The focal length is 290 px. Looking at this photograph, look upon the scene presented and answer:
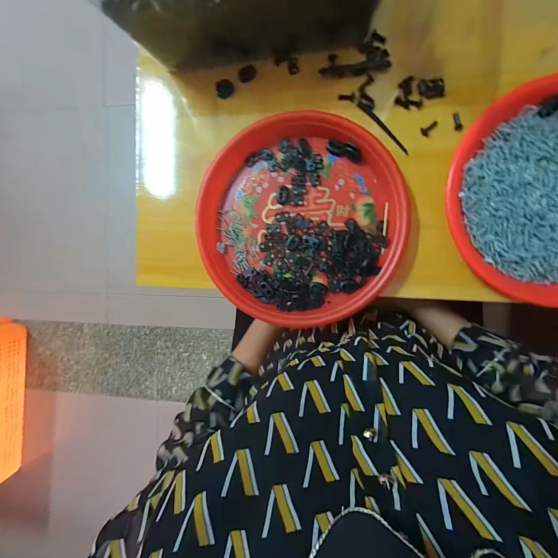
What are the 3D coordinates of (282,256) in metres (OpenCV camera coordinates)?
(0.005, -0.028, 0.350)

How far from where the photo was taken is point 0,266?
1.26 metres

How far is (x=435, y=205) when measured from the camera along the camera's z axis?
1.020 ft

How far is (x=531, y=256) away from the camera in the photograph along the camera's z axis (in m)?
0.30

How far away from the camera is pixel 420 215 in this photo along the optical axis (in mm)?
326

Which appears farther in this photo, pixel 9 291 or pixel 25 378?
pixel 9 291

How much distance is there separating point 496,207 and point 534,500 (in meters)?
0.26

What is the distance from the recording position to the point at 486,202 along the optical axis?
0.985ft

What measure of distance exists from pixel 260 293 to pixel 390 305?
0.21 metres

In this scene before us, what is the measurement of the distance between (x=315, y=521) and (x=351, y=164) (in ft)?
1.07

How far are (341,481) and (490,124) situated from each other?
1.179 ft

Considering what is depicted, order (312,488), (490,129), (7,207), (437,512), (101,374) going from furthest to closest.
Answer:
(7,207) > (101,374) > (490,129) > (312,488) > (437,512)

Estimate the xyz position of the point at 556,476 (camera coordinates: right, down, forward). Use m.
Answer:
(0.146, 0.104, 0.151)

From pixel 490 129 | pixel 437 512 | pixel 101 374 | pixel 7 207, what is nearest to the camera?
pixel 437 512

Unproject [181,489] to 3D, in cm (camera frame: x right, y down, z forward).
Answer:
(-6.4, 13.7, 18.6)

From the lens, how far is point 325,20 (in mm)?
317

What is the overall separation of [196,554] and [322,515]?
7.0 cm

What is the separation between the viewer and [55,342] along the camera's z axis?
1029 millimetres

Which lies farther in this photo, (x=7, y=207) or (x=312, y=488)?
(x=7, y=207)

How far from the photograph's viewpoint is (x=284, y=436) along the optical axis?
190 mm

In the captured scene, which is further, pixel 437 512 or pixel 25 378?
pixel 25 378

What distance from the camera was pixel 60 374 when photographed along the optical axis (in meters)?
0.97

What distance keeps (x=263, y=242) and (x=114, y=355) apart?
0.86m
